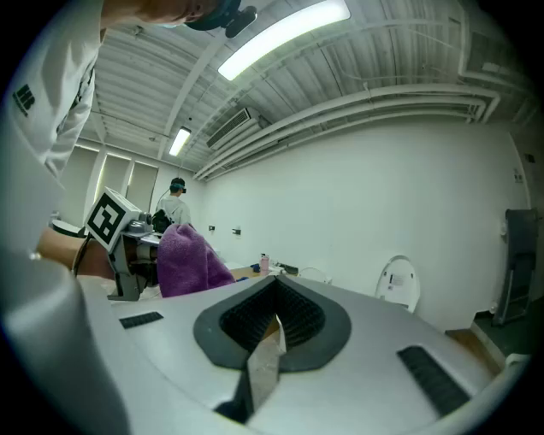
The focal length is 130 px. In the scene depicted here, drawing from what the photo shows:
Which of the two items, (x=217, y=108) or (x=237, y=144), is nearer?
(x=217, y=108)

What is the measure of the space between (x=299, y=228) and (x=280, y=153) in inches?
53.11

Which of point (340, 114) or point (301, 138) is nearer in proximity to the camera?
point (340, 114)

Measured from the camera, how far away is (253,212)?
2350 millimetres

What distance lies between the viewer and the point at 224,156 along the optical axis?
8.178ft

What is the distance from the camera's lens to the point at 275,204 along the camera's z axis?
2021mm

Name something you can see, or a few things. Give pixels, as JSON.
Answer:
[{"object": "cloth", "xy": [186, 263]}]

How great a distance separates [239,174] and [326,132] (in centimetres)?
204.2

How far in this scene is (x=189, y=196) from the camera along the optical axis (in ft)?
12.587

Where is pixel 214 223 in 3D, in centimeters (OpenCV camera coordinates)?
(-159.5, 17.0, 338.4)

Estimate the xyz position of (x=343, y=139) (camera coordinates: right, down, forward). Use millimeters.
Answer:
(936, -1019, 1394)

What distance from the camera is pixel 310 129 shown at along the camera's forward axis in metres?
1.615

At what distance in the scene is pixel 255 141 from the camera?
2043 millimetres

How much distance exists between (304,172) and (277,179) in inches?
19.66

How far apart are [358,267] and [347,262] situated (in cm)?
12.7

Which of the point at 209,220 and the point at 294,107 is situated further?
the point at 209,220

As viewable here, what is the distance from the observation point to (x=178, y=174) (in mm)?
3585

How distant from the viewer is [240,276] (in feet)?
4.486
